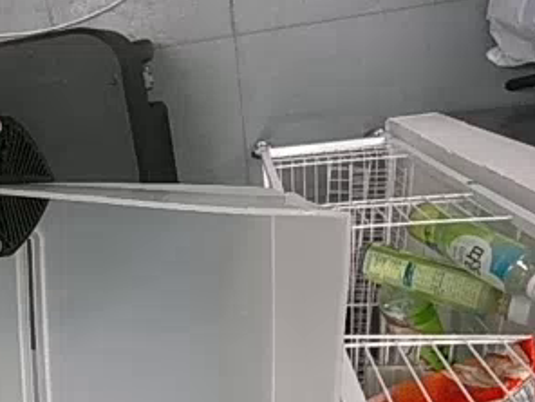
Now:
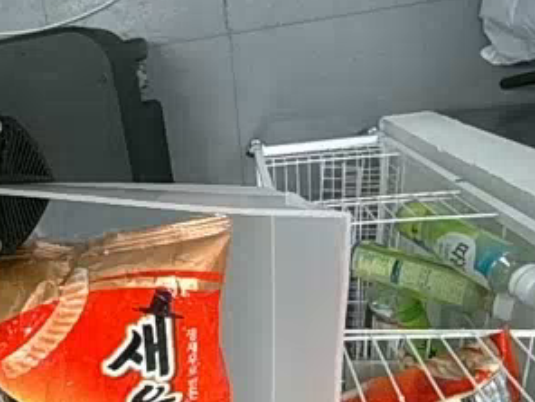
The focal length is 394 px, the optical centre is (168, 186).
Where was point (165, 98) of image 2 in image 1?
[171, 100]
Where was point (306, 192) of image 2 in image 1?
[312, 194]
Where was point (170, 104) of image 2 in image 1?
[176, 105]
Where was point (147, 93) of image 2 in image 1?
[153, 94]
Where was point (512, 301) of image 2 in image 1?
[528, 304]
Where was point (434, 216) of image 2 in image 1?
[447, 218]
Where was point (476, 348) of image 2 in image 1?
[503, 355]
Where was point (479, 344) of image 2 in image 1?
[508, 351]
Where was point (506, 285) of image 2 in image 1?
[524, 288]
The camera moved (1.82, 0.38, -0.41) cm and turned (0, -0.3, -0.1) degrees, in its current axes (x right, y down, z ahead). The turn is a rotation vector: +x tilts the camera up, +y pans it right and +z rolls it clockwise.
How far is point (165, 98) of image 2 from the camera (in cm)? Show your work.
Same point in image 1: (171, 100)
Lens distortion: small
Corrected for the turn = (171, 100) rotated by (0, 0.3, 0.1) degrees = (173, 100)
Shift in x = 173 - 165 = 8 px, too small to triangulate
Depth ~ 93.1 cm
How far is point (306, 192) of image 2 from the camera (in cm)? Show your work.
Same point in image 1: (312, 194)
Lens distortion: small
Corrected for the turn = (312, 194) rotated by (0, 0.3, 0.1) degrees = (314, 194)
Shift in x = 314 - 306 = 8 px, too small to triangulate
Depth ~ 93.5 cm
